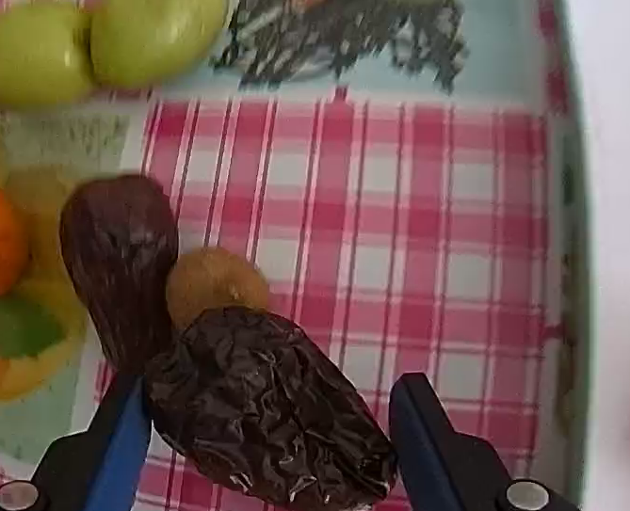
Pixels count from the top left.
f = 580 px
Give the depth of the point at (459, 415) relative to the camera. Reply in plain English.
The picture puts the point at (459, 415) at a depth of 14.4 cm.
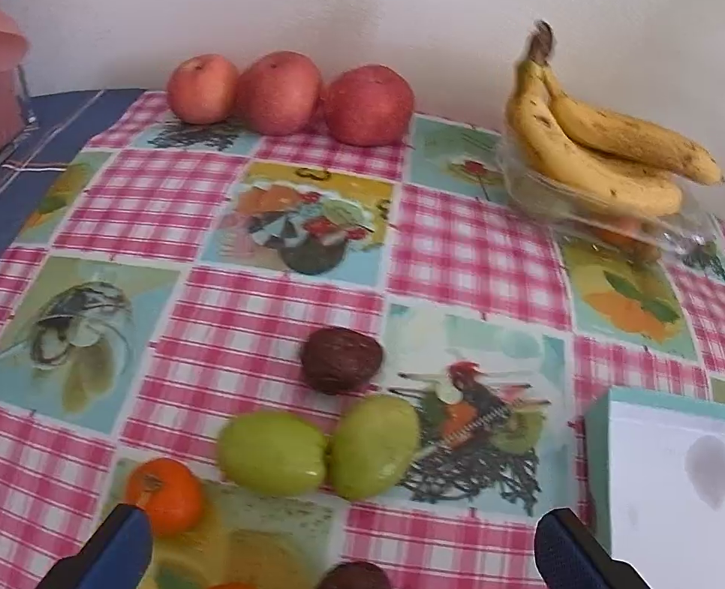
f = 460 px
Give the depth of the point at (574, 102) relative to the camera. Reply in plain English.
The picture puts the point at (574, 102) at a depth of 31.6 cm.
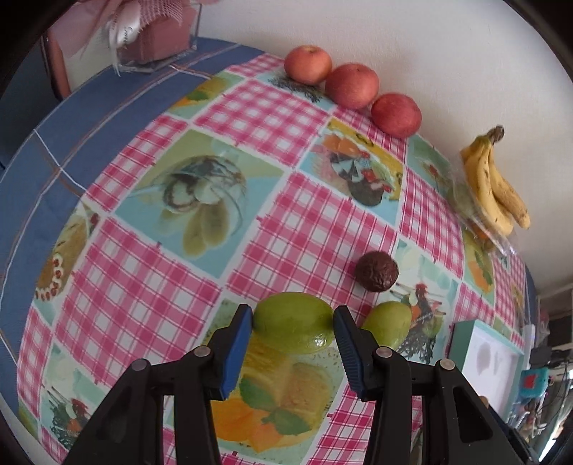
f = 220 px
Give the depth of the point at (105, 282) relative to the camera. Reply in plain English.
The picture puts the point at (105, 282) at a depth of 12.8 cm.
